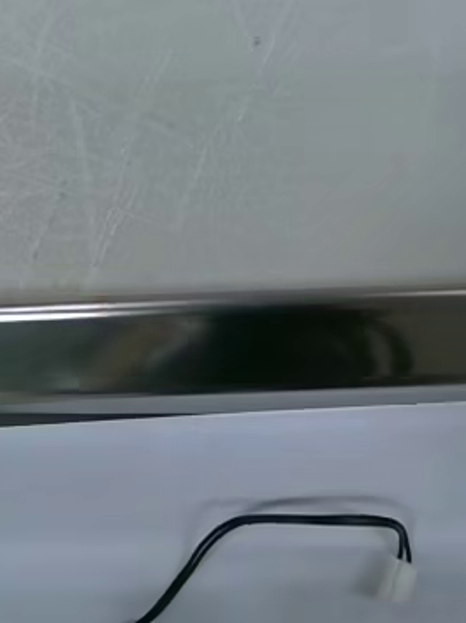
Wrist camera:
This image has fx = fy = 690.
the white plug near (x=394, y=579) depth (from camera): 12.0 centimetres
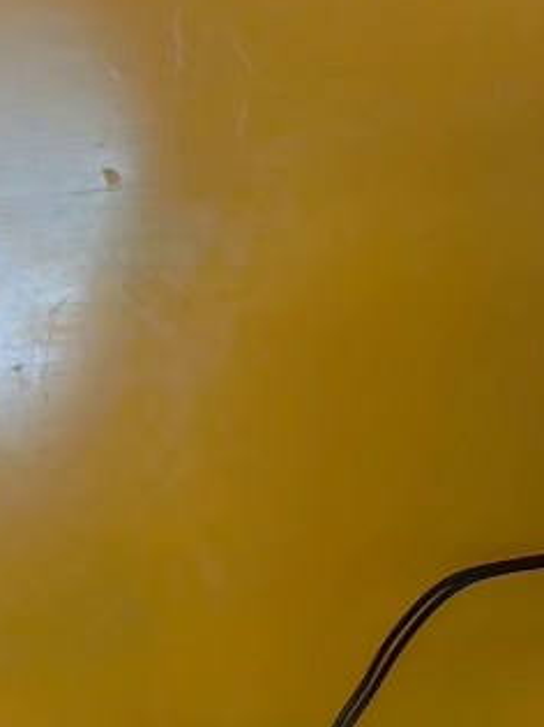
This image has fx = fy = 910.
the surface at (x=174, y=508) depth (from camera): 10.3 centimetres
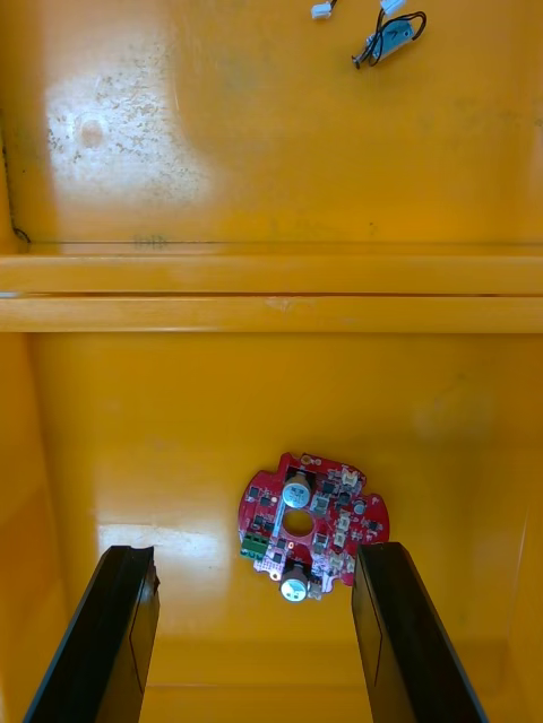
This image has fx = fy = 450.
the circuit board near (x=313, y=525) depth (from camera): 26.7 centimetres
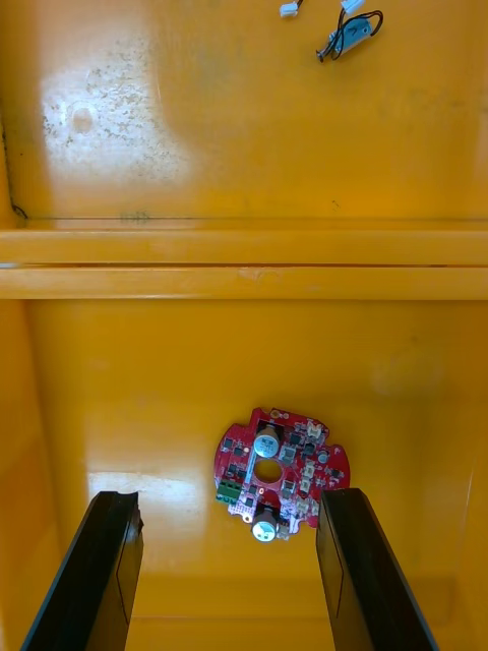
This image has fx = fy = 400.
the circuit board near (x=280, y=473) depth (from camera): 27.2 centimetres
